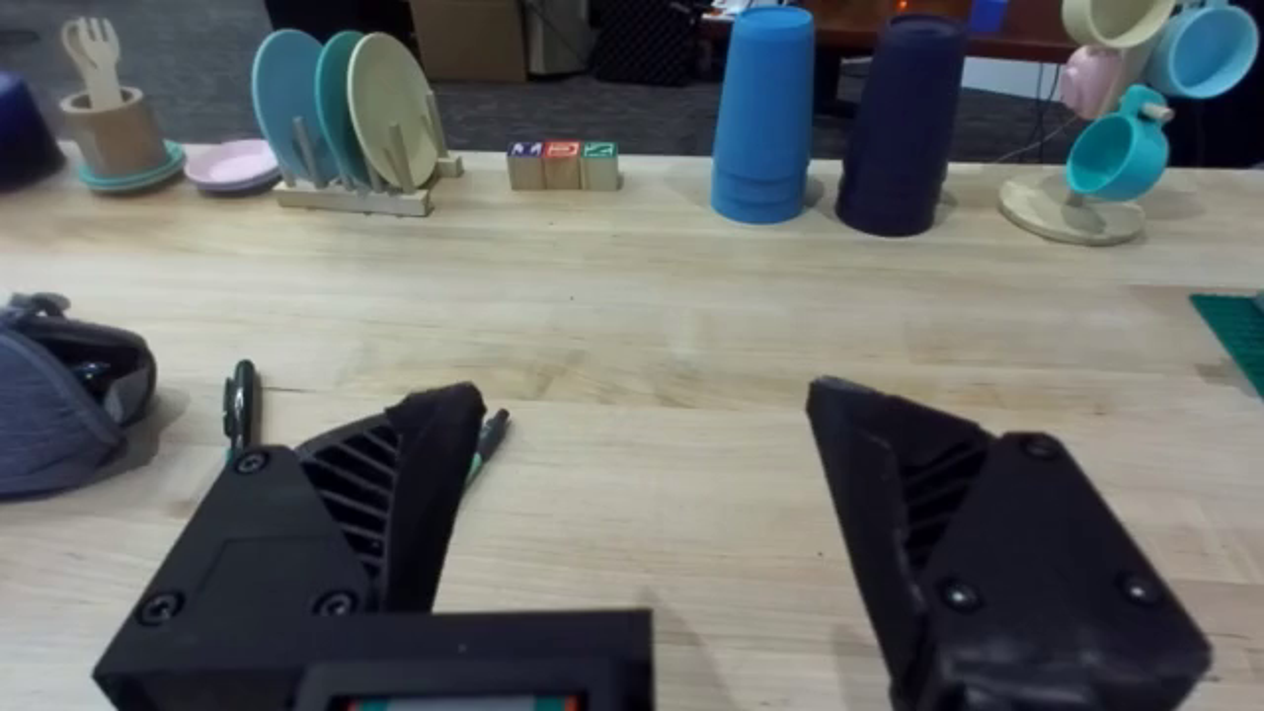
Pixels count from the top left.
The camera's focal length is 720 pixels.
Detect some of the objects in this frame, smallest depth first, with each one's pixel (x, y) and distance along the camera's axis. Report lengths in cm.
1. gray fabric pouch: [70, 392]; 34.0 cm
2. black pen: [492, 433]; 37.6 cm
3. blue plastic cup: [1205, 50]; 46.1 cm
4. blue plastic cup: [1124, 153]; 48.3 cm
5. blue plastic cup: [897, 153]; 49.5 cm
6. blue plastic cup: [761, 145]; 51.1 cm
7. wooden mug rack: [1045, 206]; 54.5 cm
8. brown utensil cup: [125, 141]; 57.6 cm
9. wooden letter block: [599, 160]; 57.8 cm
10. wooden letter block: [561, 162]; 58.0 cm
11. wooden letter block: [526, 168]; 58.5 cm
12. pink saucer: [234, 162]; 61.5 cm

